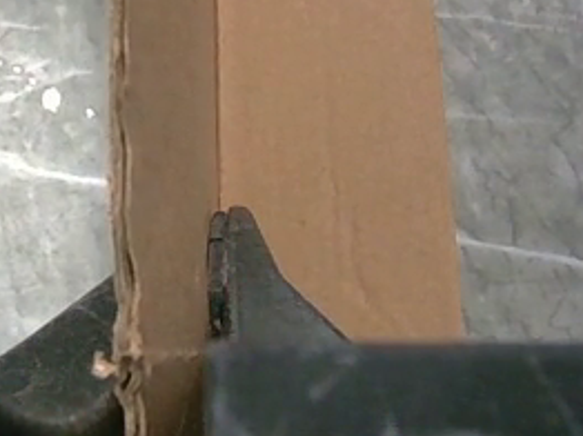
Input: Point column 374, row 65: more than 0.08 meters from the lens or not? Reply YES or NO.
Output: YES
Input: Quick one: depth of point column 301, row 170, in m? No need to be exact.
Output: 0.18 meters
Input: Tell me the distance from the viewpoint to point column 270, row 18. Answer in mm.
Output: 183 millimeters
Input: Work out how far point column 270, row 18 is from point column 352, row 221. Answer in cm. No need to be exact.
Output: 5 centimeters
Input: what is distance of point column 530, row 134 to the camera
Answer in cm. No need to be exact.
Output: 28 centimeters
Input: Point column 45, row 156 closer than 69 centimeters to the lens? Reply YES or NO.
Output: YES
